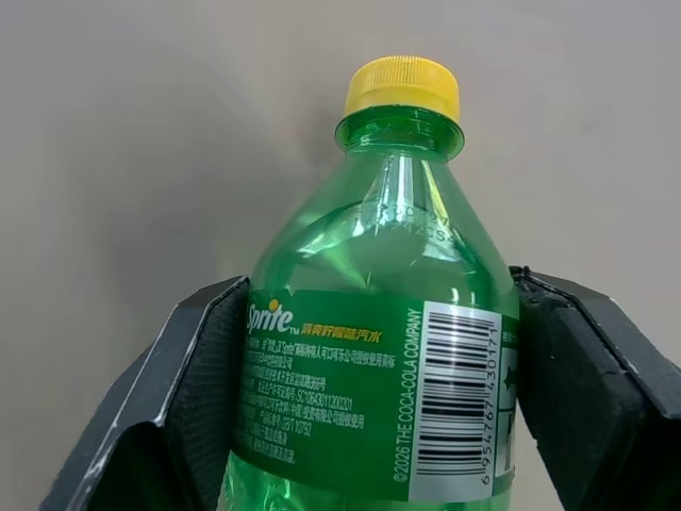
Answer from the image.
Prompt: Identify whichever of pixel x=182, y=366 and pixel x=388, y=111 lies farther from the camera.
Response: pixel x=388, y=111

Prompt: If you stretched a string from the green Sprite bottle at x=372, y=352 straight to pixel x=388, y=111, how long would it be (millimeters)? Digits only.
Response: 51

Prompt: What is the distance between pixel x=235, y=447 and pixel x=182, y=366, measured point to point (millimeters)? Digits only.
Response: 26

